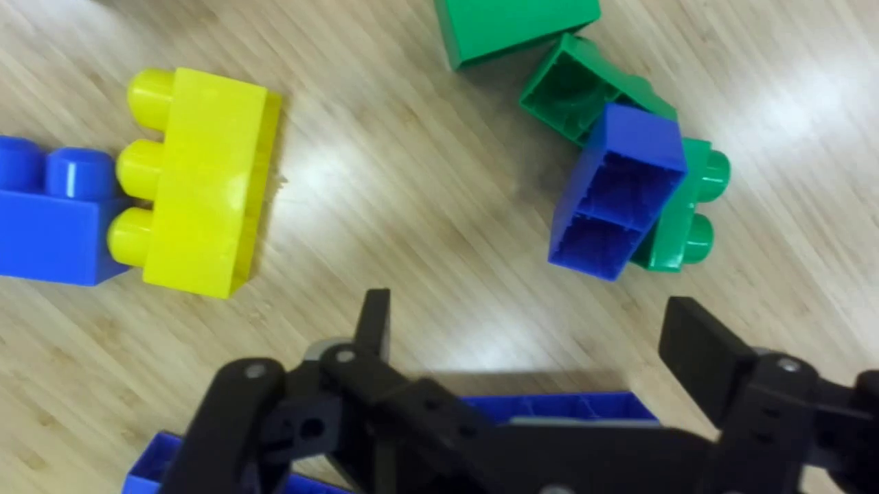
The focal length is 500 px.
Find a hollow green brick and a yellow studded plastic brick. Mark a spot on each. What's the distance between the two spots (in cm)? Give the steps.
Hollow green brick: pixel (578, 83), depth ≈ 23.4 cm
Yellow studded plastic brick: pixel (200, 172), depth ≈ 21.8 cm
Offset in the image plane ≈ 17.4 cm
Depth offset = 23.4 - 21.8 = 1.6 cm
Total distance = sqrt(offset in the image plane^2 + depth offset^2) = sqrt(17.4^2 + 1.6^2) = 17.5 cm
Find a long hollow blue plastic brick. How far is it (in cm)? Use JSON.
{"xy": [587, 405], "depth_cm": 27.0}
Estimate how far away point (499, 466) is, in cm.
7.4
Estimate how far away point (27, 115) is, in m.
0.23
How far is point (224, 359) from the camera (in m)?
0.27
